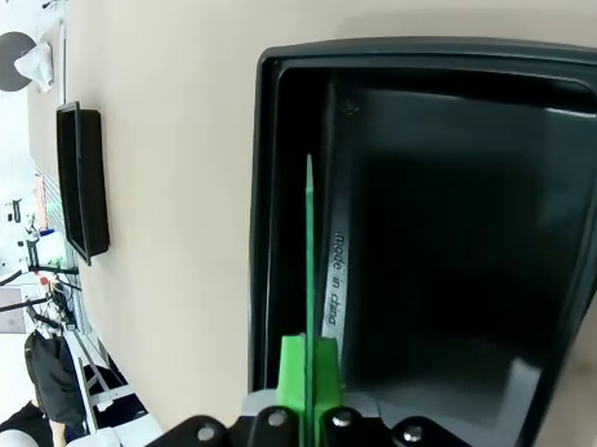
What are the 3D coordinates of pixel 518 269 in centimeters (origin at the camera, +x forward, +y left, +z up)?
(13.5, -7.0, -1.4)

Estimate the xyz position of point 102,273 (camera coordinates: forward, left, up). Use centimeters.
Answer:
(57.8, 26.3, -6.6)

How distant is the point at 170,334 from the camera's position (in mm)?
397

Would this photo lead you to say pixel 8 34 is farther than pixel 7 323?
No

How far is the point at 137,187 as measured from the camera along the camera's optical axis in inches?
15.96

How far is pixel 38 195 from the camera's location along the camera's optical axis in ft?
6.98

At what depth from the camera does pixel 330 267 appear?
20.6 centimetres

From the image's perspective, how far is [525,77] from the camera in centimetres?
10.3

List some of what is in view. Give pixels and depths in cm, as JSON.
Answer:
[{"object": "tray", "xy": [445, 54], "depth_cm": 11.6}]

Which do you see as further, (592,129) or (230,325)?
(230,325)

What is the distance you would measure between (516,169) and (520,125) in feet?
0.04

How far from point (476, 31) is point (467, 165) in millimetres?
45

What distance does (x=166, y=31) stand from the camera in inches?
12.45

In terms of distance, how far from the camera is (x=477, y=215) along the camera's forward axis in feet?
0.48

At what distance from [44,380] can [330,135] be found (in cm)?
187.2

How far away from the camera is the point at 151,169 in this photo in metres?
0.37

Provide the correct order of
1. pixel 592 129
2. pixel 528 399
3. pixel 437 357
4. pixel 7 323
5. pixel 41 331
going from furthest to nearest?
pixel 7 323 → pixel 41 331 → pixel 437 357 → pixel 528 399 → pixel 592 129

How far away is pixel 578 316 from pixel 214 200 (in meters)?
0.23
